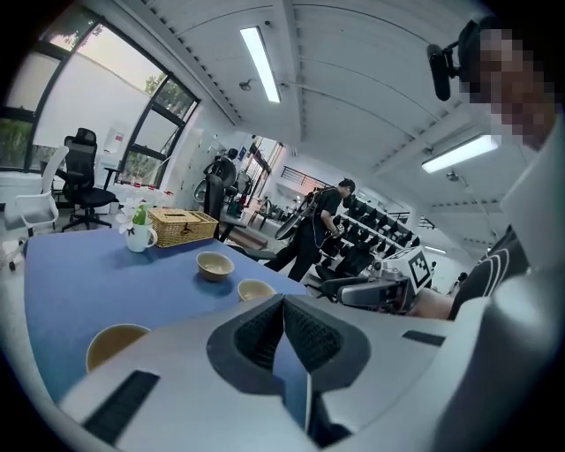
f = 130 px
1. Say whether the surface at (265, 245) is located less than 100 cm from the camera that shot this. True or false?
False.
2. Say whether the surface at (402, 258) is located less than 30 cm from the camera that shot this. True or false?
True.
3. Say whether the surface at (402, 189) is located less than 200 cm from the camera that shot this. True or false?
False.
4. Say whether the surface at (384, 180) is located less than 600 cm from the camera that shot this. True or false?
True.
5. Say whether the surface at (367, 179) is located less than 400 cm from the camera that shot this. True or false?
True.
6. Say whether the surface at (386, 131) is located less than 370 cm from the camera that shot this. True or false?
True.
